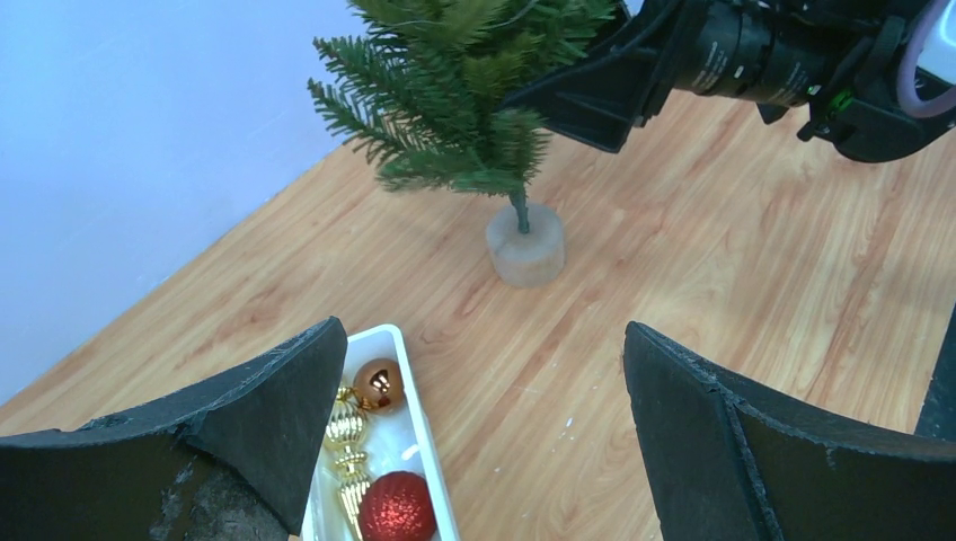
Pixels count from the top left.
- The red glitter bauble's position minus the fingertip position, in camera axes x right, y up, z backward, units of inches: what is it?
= (-2.4, -5.7, -7.1)
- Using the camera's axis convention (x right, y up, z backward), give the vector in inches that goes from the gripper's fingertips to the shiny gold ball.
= (-3.4, -3.0, -10.0)
